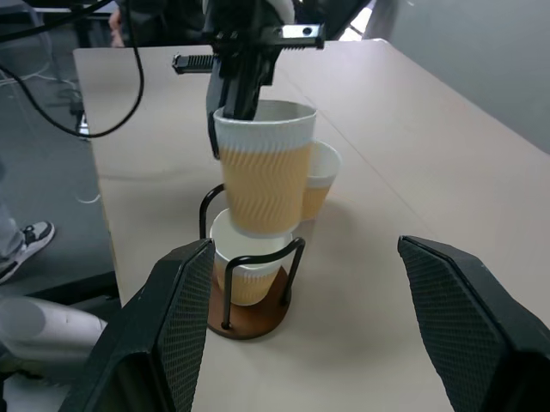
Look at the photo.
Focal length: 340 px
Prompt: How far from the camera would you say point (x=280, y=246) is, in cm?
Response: 29.1 cm.

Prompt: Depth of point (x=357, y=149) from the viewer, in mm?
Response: 579 mm.

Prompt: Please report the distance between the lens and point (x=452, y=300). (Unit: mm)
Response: 74 mm.

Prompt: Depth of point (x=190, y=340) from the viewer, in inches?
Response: 3.0 in.

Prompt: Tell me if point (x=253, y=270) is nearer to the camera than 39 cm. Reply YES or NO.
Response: YES.

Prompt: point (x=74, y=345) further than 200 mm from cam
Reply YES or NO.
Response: YES.

